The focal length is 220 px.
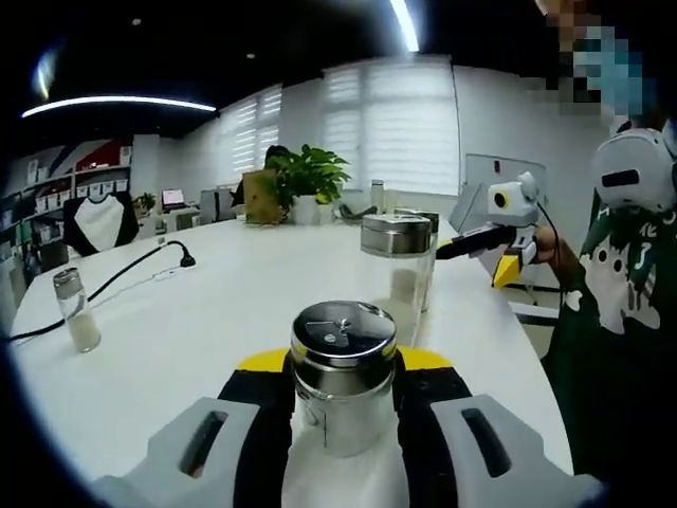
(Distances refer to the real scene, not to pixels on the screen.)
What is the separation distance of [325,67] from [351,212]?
259.4 centimetres

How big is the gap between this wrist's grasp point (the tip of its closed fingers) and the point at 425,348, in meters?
0.110

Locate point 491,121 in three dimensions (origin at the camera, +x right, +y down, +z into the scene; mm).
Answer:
(1524, -1365, 1666)

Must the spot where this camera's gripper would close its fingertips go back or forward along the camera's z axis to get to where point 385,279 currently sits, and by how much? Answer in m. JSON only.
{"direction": "forward", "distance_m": 0.031}

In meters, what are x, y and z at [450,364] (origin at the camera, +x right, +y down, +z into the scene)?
(0.046, 0.050, 0.081)

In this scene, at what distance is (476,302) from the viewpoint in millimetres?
272

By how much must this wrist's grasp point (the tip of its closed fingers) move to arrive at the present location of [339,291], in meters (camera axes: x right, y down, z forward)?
(-0.008, 0.007, 0.192)

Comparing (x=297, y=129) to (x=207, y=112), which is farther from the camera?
(x=207, y=112)

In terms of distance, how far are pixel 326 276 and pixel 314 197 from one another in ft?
2.071

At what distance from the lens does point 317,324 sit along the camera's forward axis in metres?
0.085

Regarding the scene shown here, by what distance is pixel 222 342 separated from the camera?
0.602 feet

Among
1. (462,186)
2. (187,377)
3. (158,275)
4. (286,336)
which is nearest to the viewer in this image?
(187,377)

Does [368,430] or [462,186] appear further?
[462,186]

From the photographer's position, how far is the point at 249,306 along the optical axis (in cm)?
25.9

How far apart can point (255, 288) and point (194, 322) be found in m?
0.117

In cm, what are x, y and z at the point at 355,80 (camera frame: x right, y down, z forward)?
(12.1, -210.0, 215.7)

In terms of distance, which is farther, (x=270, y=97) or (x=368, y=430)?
(x=270, y=97)

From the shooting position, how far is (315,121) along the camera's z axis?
8.134 ft

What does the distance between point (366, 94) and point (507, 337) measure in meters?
2.783

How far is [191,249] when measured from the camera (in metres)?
0.521

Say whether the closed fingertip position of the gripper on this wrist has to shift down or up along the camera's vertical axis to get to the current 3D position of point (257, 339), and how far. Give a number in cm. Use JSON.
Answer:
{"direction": "down", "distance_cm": 3.7}

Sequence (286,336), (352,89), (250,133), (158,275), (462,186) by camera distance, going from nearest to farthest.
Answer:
(286,336) < (158,275) < (462,186) < (352,89) < (250,133)

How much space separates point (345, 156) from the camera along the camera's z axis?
2451 mm

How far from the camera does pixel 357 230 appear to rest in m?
0.841

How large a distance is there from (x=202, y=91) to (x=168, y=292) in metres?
4.134

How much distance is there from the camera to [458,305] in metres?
0.269

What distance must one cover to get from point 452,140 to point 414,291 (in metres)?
2.405
